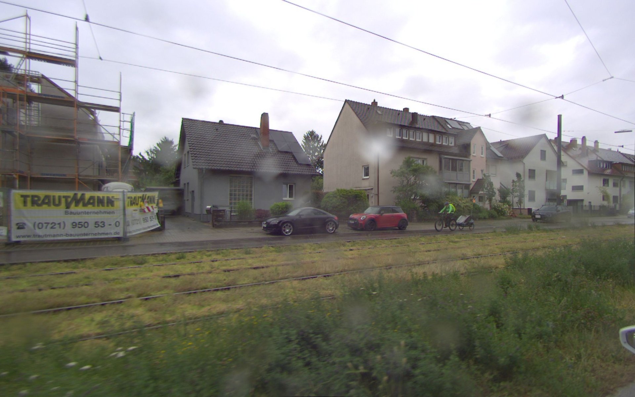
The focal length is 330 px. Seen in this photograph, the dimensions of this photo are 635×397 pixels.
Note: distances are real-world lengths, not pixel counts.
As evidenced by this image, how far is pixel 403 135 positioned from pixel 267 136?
47.4 ft

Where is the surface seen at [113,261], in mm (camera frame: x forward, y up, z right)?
(8068, -1447, -5112)

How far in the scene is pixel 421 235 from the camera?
14037 mm

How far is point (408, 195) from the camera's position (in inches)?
1167

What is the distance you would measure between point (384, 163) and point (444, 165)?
37.3 feet

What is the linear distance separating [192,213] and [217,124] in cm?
746

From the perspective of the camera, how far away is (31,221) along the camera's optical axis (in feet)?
39.0

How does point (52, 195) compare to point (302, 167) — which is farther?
point (302, 167)

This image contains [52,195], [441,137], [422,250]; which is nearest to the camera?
[422,250]

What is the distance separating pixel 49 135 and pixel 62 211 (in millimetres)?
8186

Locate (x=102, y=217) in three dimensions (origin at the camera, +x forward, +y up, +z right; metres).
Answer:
(12.88, -0.62, -8.60)

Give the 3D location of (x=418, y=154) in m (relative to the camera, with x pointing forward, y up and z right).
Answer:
(33.56, 4.57, 10.14)

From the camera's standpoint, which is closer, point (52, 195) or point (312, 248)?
point (312, 248)

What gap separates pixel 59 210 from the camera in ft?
40.2

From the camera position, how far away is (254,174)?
24.7 m

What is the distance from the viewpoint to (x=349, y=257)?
342 inches

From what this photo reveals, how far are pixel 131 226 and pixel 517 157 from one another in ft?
153

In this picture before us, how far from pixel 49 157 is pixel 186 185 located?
9.41 m

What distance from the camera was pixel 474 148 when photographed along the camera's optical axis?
3706 cm

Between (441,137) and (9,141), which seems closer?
(9,141)

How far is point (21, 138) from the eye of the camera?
18.2m

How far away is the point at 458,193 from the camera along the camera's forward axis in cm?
3109

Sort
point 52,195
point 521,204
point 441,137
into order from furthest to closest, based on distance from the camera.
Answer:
point 521,204 > point 441,137 > point 52,195
